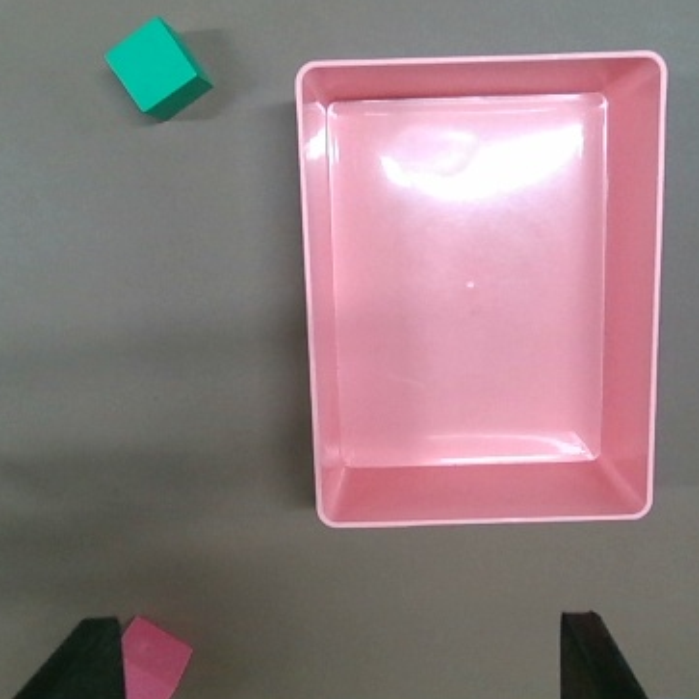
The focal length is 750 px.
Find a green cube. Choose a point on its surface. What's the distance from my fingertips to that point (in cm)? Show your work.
Where the fingertips would meet: pixel (342, 624), depth ~ 16.4 cm
Green cube: pixel (156, 68), depth ~ 52.9 cm
Ahead = object depth - fingertip depth = 52.9 - 16.4 = 36.5 cm
Right of the fingertips ~ -15.7 cm
Down from the fingertips ~ -26.3 cm
Distance = sqrt(ahead**2 + right**2 + down**2) = sqrt(36.5**2 + (-15.7)**2 + (-26.3)**2) = 47.6 cm
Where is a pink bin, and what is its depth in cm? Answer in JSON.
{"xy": [484, 62], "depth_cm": 49.2}
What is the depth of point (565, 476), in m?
0.603
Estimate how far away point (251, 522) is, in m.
0.648
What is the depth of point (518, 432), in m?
0.630
